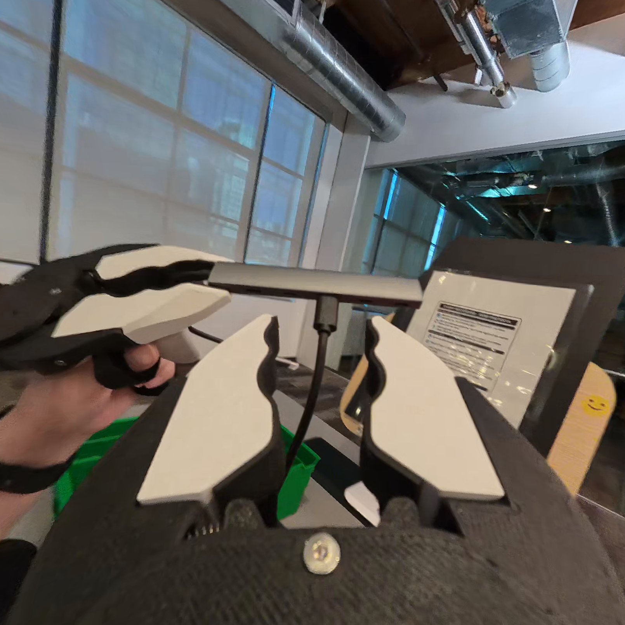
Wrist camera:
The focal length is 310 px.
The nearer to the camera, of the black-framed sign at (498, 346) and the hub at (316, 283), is the hub.
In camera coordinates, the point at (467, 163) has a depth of 3.6 m.
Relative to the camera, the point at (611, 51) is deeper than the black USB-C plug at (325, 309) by 2.0 m.
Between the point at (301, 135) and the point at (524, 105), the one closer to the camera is the point at (524, 105).
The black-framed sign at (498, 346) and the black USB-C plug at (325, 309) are 0.4 m apart.
